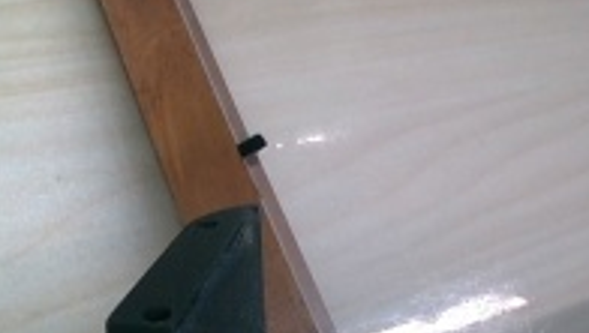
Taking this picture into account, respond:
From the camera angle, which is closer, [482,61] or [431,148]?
[431,148]

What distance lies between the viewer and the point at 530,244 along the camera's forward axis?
0.652ft

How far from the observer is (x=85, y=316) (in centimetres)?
16.0

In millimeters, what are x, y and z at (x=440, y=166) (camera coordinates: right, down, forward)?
(46, 0, 203)

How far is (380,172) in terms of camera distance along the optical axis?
19.7 centimetres

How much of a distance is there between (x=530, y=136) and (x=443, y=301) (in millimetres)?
72

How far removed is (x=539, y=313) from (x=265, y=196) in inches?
3.82

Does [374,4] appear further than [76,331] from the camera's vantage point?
Yes

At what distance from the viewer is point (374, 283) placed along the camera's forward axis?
180mm

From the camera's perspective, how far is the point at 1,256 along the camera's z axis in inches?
6.39

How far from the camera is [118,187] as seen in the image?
17.6cm

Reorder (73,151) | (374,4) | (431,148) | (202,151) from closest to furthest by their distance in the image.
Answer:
(202,151) < (73,151) < (431,148) < (374,4)

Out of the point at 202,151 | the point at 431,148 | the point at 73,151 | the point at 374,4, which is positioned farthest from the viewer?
the point at 374,4

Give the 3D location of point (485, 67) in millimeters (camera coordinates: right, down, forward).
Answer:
(68, -35, 227)

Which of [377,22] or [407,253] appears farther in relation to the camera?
[377,22]

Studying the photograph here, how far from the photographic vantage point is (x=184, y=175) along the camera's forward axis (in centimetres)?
14.8

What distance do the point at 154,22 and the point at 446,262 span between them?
0.103 meters

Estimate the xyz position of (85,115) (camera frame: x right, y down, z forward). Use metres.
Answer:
(-0.054, -0.013, 0.183)

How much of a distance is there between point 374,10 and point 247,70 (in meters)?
0.053

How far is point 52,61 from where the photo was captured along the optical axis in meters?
0.188

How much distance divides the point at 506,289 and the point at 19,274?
0.431ft

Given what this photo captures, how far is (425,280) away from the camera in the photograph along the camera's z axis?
0.605ft

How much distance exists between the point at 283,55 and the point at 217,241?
0.128 m
